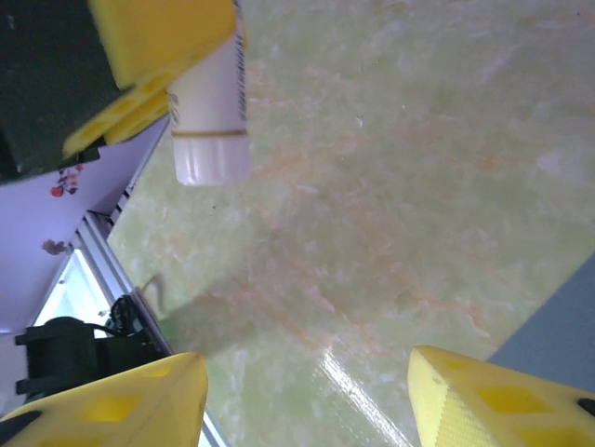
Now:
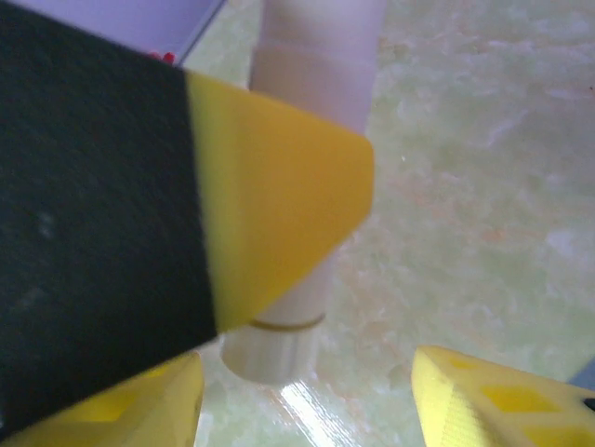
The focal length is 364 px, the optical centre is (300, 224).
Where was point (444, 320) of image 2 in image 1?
[444, 247]
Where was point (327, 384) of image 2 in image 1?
[343, 314]
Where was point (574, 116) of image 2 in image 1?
[562, 44]
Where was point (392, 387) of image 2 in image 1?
[400, 312]
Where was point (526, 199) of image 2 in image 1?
[517, 128]
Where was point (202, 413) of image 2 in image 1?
[238, 350]
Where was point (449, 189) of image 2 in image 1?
[445, 128]
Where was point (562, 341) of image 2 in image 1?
[553, 253]
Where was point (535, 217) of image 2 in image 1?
[526, 143]
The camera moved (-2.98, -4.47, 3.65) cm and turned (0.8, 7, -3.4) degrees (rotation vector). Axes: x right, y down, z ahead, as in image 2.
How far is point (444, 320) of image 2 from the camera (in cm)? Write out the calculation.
Match in image 1: (444, 247)
Lens distortion: small
Corrected for the turn = (444, 247) rotated by (-0.8, -7, 3.4) degrees = (393, 258)
Parallax in y = 258 − 320 = -62 px
Pixels from centre = 258 − 224 = 34 px
Depth = (focal length × move down − pixels from centre × move ahead) ÷ parallax = (364 × (-4.47) − 34 × 3.65) ÷ (-62) = (-1627.08 − 124.1) ÷ (-62) = -1751.18 ÷ (-62) = 28.2 cm
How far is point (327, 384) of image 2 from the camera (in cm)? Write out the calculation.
Match in image 1: (343, 314)
Lens distortion: small
Corrected for the turn = (343, 314) rotated by (-0.8, -7, 3.4) degrees = (293, 320)
Parallax in y = 320 − 384 = -64 px
Pixels from centre = 320 − 224 = 96 px
Depth = (focal length × move down − pixels from centre × move ahead) ÷ parallax = (364 × (-4.47) − 96 × 3.65) ÷ (-64) = (-1627.08 − 350.4) ÷ (-64) = -1977.48 ÷ (-64) = 30.9 cm
